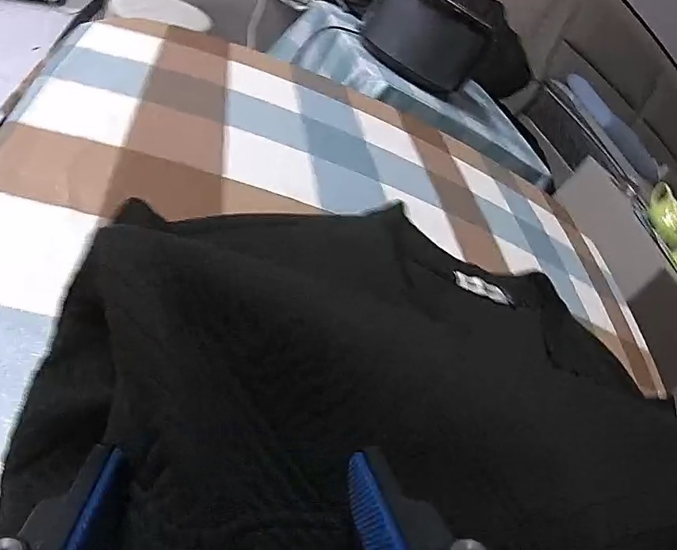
I need the actual distance from the surface at (338,58) to the surface at (548,37), not the on-screen one. [feet]
They're about 6.6 ft apart.
depth from camera for the surface at (315,64)
[feet]
About 4.0 ft.
Are the camera and the surface at (548,37) separated by more than 6.2 ft?
yes
What depth does the camera see the surface at (589,141) at (feet)?
The depth is 7.4 ft.
Estimate the distance between the camera and the surface at (507,73). [feet]
It's roughly 5.5 ft from the lens.
